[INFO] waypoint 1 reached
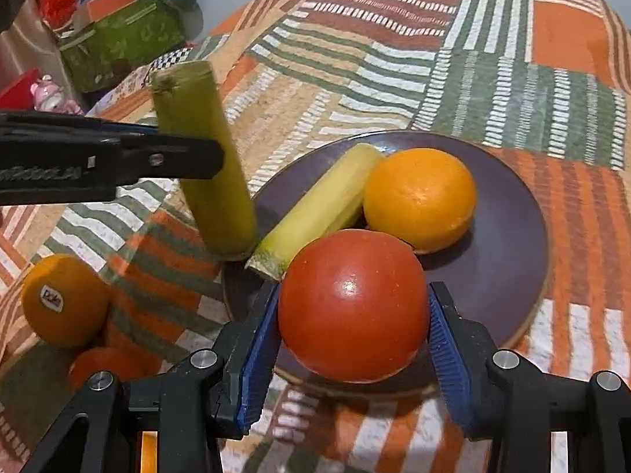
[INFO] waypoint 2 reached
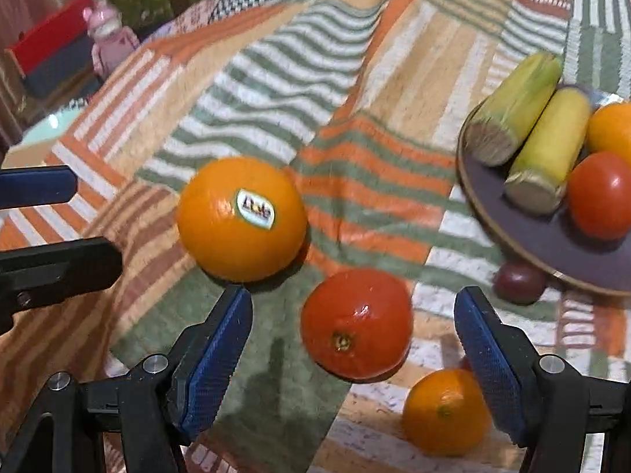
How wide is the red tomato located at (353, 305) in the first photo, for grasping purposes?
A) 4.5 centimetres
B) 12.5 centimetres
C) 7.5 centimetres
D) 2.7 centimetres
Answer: A)
